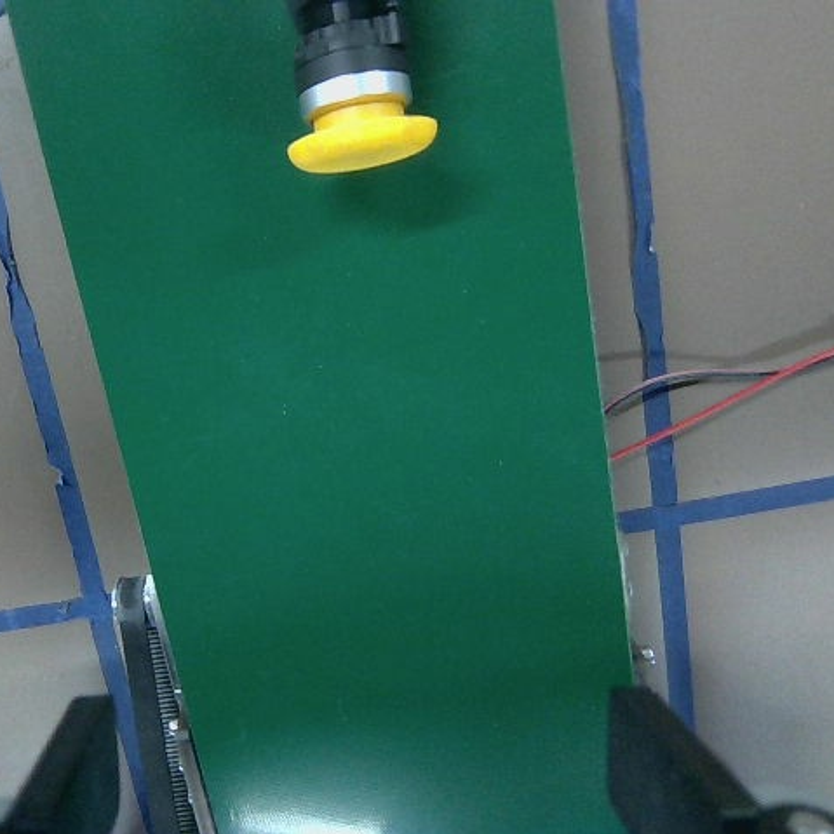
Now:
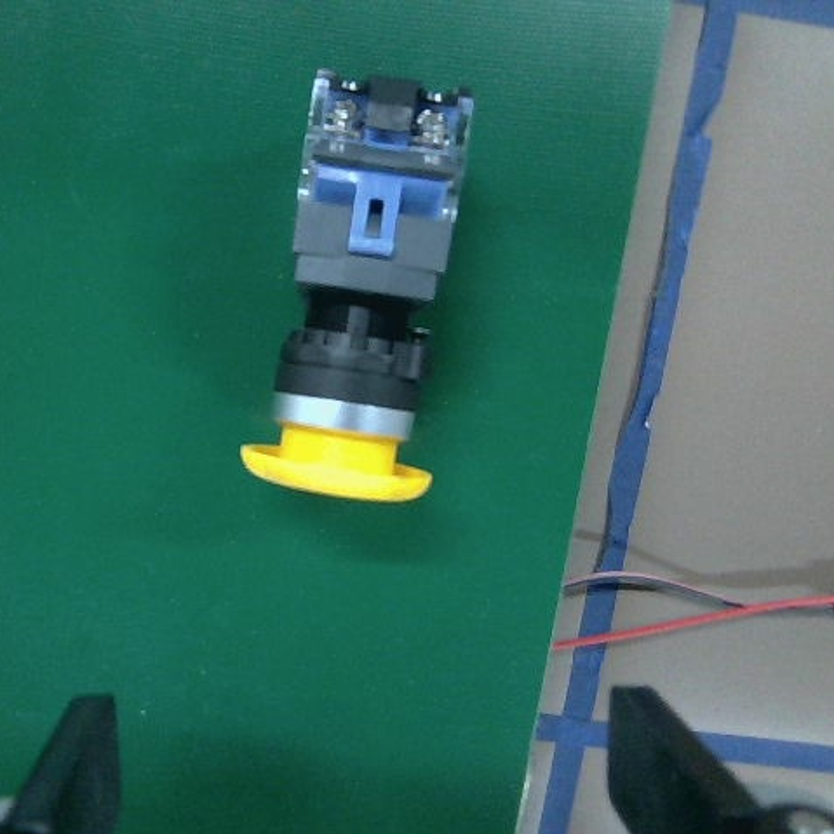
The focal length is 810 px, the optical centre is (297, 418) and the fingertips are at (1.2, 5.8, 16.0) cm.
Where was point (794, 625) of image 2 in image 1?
[828, 376]
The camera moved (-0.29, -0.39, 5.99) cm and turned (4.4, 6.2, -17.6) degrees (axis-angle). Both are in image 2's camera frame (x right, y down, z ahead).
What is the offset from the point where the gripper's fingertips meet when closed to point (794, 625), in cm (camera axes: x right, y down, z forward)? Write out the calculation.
Same point in image 1: (828, 376)
Lens distortion: small
Corrected for the turn = (828, 376) rotated by (-4.4, -6.2, 17.6) degrees = (694, 579)
Parallax in x = 694 - 794 = -100 px
Pixels from centre = 694 - 297 = 397 px
Depth = (focal length * move right - pixels from centre * move ahead) / parallax = (810 * (-0.29) - 397 * 5.99) / (-100) = (-234.9 - 2378.03) / (-100) = -2612.93 / (-100) = 26.1 cm
Right of the camera = (x - centre x) * depth / focal length = (794 - 297) * 26.1 / 810 = 16.0 cm
Down from the camera = (y - centre y) * depth / focal length = (625 - 418) * 26.1 / 810 = 6.7 cm
From the fingertips = (right, down, depth) - fingertips = (16.0, 6.7, 26.1) - (1.2, 5.8, 16.0) = (14.8, 0.9, 10.1) cm
Between the fingers? no
